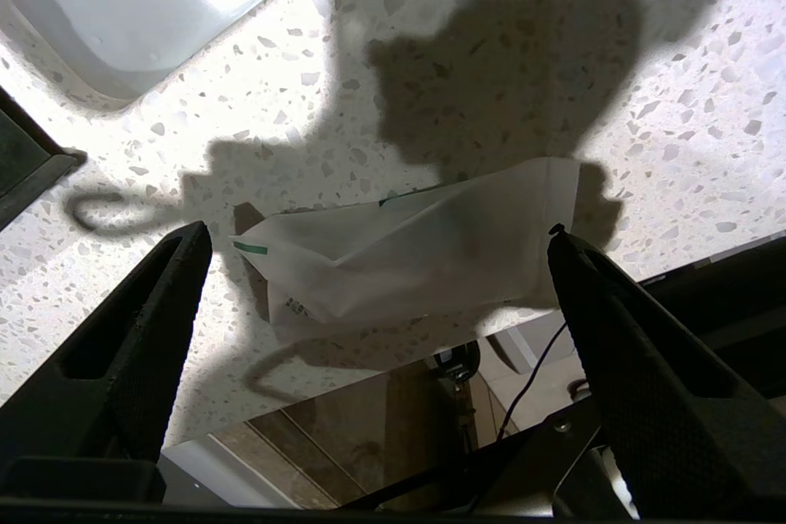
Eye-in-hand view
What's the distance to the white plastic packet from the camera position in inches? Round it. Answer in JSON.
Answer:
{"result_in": 5}
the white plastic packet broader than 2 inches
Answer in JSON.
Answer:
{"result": false}
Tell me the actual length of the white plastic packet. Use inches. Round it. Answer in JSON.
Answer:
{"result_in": 4}
